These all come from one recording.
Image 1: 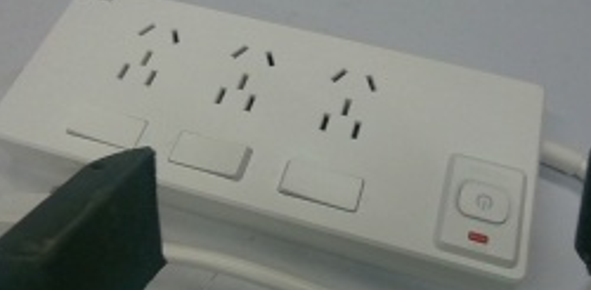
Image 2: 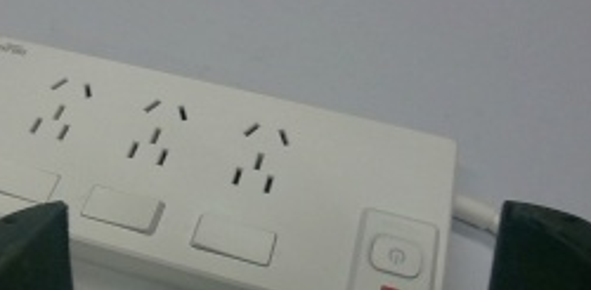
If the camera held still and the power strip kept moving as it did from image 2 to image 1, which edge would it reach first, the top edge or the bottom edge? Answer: the top edge
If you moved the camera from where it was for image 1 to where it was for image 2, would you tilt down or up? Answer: up
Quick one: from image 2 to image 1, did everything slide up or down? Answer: up
